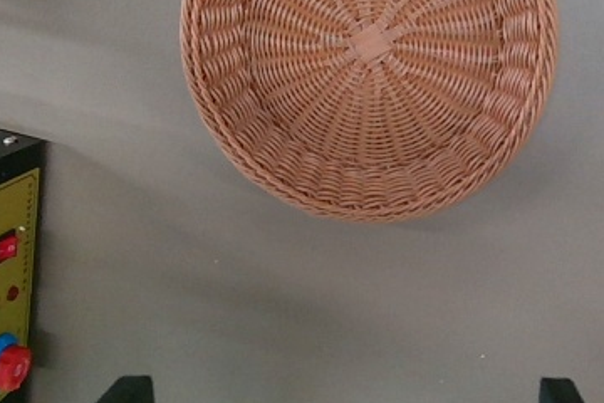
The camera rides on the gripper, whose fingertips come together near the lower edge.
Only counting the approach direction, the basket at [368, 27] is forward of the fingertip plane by 40.2 cm.
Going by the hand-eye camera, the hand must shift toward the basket up.
